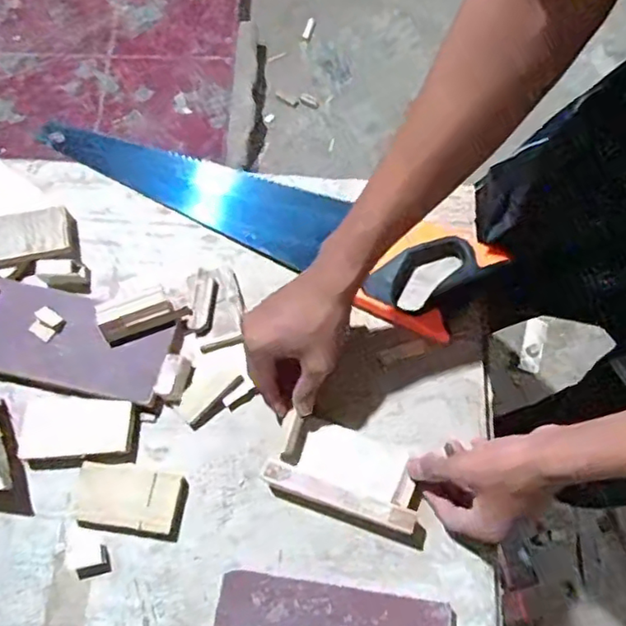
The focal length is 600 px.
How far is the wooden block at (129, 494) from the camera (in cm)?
54.2
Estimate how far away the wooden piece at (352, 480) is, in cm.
53.3
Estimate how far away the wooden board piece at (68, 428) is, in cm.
54.9
